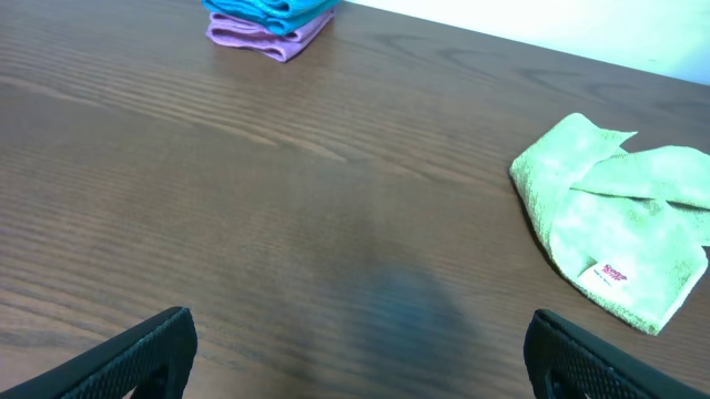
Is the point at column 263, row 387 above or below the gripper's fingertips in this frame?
Below.

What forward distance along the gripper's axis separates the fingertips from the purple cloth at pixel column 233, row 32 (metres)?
Roughly 0.38 metres.

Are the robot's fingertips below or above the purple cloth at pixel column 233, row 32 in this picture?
Below.

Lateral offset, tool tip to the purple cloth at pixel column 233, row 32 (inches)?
6 inches left.

